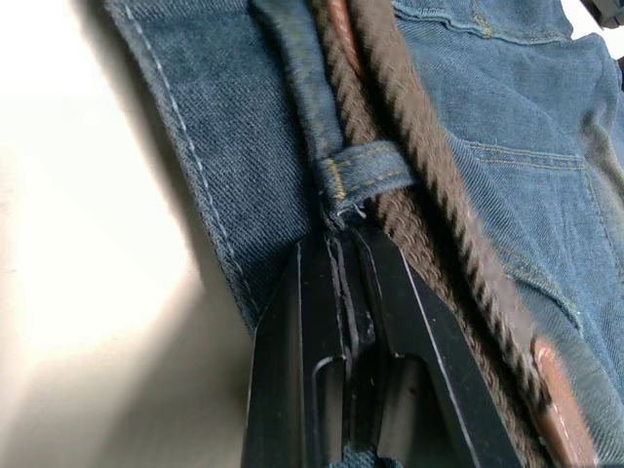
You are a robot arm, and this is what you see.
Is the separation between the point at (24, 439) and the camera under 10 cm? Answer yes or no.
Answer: yes
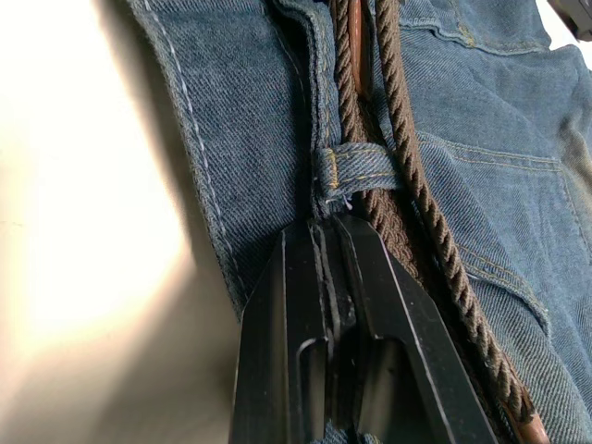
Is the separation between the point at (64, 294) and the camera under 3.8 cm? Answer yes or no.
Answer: no
